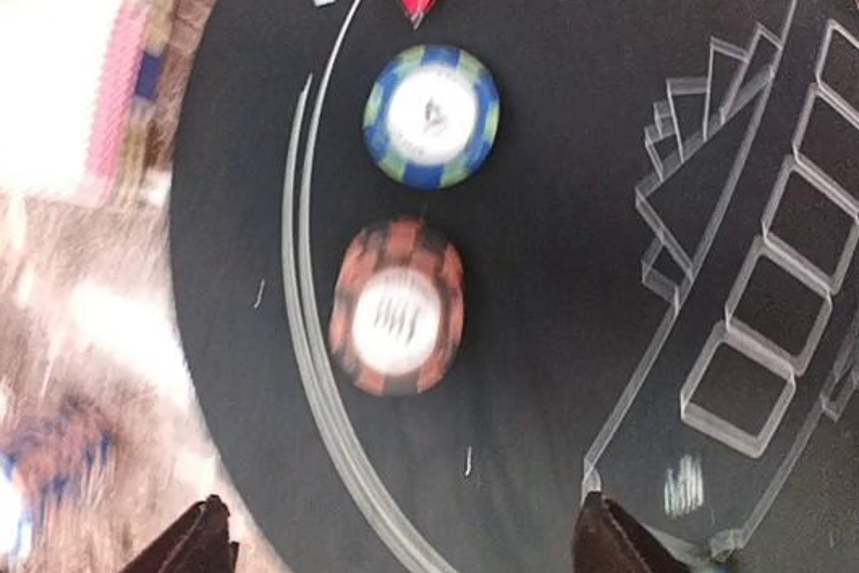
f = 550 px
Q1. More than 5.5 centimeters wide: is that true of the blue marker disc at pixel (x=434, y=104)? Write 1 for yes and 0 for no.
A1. 0

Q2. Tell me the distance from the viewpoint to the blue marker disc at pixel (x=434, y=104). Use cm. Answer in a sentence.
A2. From the look of it, the blue marker disc at pixel (x=434, y=104) is 16.4 centimeters from the camera.

